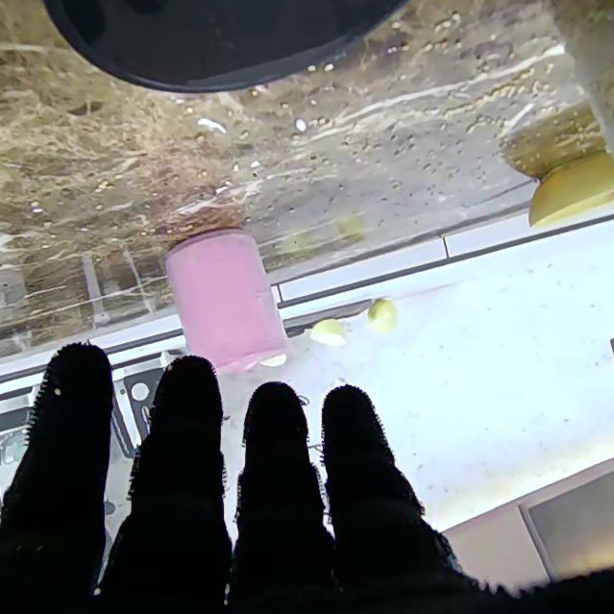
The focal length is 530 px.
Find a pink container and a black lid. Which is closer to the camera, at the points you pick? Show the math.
Pink container: pixel (216, 272), depth ≈ 30.6 cm
Black lid: pixel (195, 12), depth ≈ 11.1 cm
Depths: 11.1 < 30.6
Closer: black lid
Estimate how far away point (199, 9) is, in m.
0.110
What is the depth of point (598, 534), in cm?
68.5
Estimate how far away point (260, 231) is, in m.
0.344
